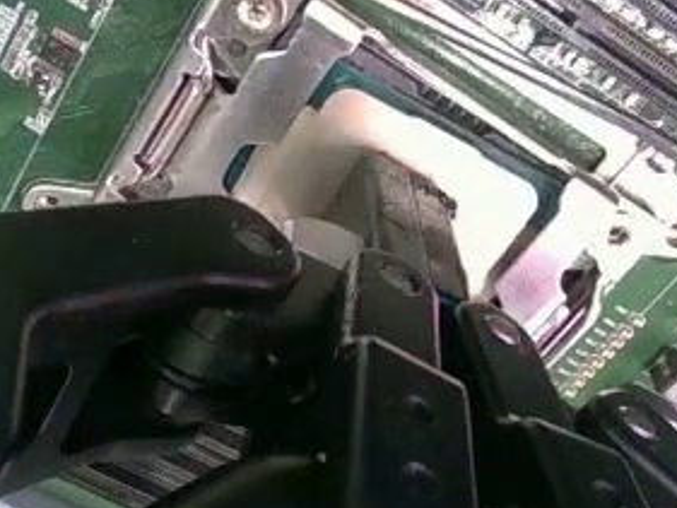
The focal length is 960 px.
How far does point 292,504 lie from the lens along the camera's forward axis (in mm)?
86

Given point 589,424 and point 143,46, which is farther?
point 143,46

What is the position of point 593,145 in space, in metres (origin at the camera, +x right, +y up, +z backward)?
(0.042, 0.018, -0.158)

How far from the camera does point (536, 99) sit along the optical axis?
154 mm

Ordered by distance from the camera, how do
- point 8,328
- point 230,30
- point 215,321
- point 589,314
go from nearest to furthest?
point 8,328, point 215,321, point 230,30, point 589,314

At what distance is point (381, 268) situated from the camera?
5.15 inches

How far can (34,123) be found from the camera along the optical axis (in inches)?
6.29

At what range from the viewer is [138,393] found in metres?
0.110

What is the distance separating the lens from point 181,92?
5.88 inches

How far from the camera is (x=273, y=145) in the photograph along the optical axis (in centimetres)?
15.4

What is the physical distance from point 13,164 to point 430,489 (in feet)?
0.355

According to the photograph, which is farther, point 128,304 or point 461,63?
point 461,63

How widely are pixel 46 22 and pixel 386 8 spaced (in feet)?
0.177

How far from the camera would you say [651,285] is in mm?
175

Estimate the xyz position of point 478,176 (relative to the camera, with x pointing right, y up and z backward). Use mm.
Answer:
(23, 13, -156)

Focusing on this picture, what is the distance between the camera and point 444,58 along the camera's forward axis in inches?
5.89

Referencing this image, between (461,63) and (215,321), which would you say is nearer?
(215,321)

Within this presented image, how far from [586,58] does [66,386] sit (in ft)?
0.317

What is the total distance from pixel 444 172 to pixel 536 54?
23 millimetres

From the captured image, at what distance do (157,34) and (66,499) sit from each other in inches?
4.18

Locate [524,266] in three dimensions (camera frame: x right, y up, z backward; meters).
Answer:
(0.032, -0.002, -0.164)

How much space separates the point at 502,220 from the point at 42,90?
7.9 cm

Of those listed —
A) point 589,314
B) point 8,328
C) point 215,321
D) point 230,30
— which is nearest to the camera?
point 8,328
